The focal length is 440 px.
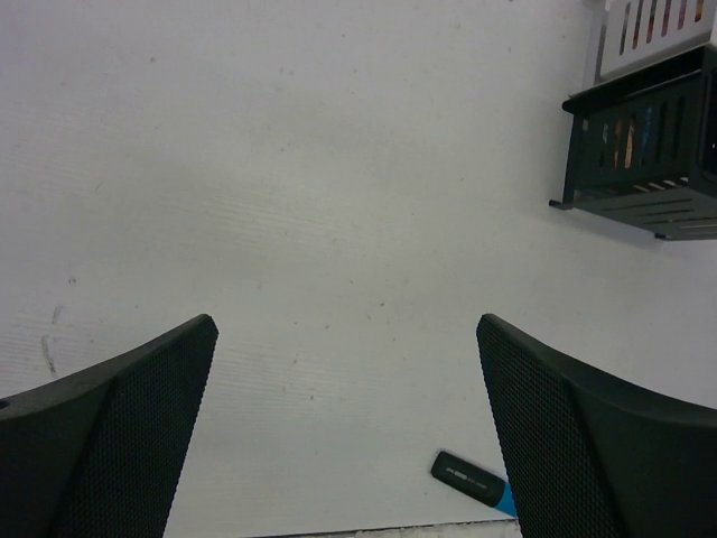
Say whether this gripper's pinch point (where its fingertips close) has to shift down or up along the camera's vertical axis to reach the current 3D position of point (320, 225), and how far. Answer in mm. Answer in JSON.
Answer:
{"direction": "up", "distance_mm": 60}

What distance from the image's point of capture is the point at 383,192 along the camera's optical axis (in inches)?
14.15

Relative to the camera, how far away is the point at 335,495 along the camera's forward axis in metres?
0.349

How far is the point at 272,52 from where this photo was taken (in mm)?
320

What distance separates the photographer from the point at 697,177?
12.51 inches

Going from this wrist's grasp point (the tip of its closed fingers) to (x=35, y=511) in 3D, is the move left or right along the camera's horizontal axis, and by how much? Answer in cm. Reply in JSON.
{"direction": "left", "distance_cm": 4.5}

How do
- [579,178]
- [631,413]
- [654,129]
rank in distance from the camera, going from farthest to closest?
[579,178]
[654,129]
[631,413]

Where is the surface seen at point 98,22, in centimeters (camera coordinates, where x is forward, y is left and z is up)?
(27.6, 17.1, 15.9)

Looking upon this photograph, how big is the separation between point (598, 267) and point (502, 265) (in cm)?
13.1

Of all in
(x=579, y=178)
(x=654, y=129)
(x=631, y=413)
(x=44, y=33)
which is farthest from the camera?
(x=579, y=178)

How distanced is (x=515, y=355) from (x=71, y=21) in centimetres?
32.5

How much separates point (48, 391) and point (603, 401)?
0.342 ft

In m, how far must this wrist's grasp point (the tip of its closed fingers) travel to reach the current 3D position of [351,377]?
0.212

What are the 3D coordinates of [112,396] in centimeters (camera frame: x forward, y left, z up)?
(8.9, 5.2, -2.6)

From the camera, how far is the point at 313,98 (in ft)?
1.095

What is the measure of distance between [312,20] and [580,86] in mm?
288

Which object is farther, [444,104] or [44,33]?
[444,104]

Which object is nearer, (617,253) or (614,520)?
(614,520)

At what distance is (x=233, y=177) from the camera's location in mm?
311

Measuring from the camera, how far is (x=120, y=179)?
28.3 cm

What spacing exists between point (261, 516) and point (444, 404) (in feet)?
0.571

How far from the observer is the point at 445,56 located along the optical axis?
380mm

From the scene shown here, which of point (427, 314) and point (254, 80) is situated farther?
point (427, 314)

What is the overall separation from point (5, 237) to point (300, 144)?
0.197m

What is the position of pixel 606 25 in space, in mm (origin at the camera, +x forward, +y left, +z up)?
(438, -245, 251)

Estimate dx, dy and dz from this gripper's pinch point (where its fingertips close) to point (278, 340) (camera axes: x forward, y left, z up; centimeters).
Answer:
(17.9, 5.7, -2.6)

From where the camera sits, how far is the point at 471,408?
40.1 centimetres
